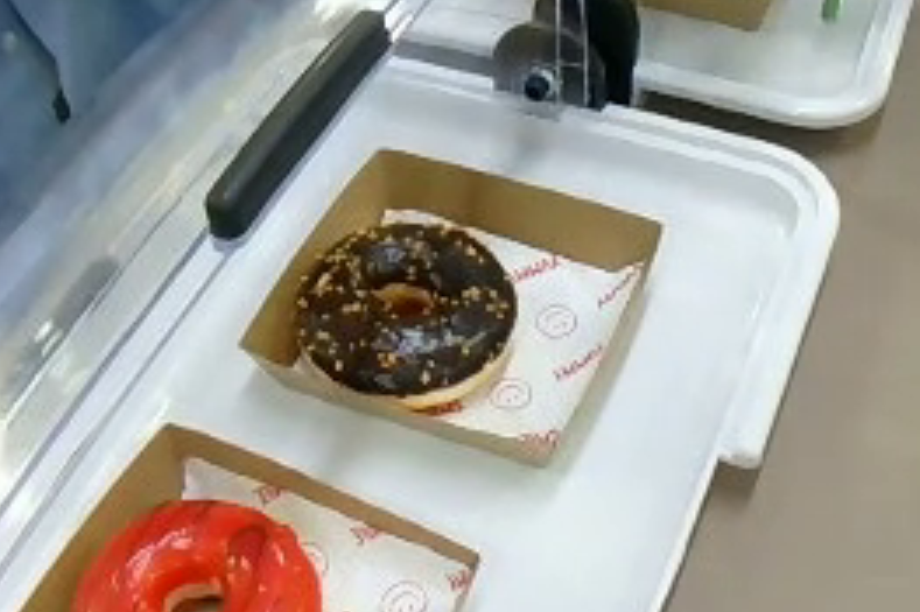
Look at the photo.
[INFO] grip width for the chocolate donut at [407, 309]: 9.1 centimeters
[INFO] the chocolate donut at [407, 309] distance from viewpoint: 52.2 centimeters
